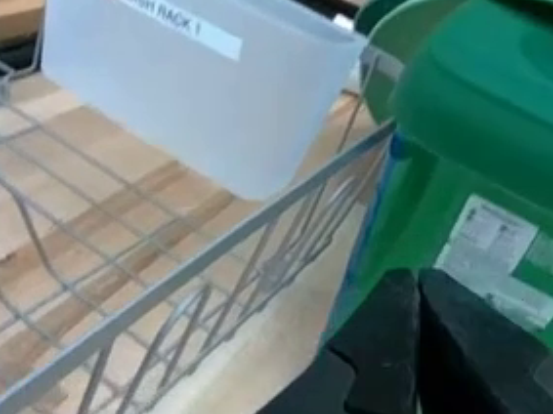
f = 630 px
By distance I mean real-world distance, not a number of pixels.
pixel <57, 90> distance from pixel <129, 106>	15.4 cm.
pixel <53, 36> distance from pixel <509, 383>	40.7 cm.
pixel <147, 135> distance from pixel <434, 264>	21.0 cm.
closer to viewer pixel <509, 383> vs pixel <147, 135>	Pixel <509, 383>.
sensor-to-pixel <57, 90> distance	52.3 cm.
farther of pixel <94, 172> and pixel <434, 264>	Pixel <94, 172>.
